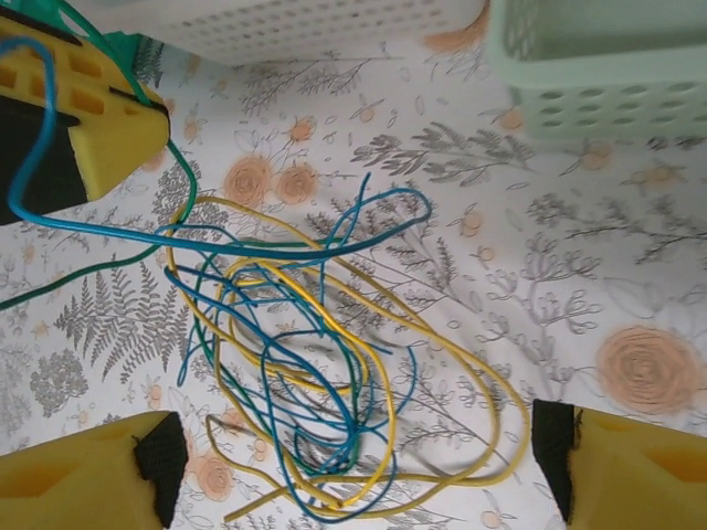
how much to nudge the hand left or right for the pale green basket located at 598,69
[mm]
Right 81 millimeters
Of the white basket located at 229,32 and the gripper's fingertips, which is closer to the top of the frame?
The white basket located at 229,32
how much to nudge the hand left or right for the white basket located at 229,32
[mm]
Left 76 millimeters
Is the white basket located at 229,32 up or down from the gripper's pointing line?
Up
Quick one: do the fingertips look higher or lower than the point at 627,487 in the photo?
Higher
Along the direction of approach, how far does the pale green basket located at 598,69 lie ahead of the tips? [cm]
8.9 centimeters
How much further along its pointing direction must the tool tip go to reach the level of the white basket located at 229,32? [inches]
8.7 inches
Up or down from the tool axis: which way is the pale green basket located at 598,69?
Up
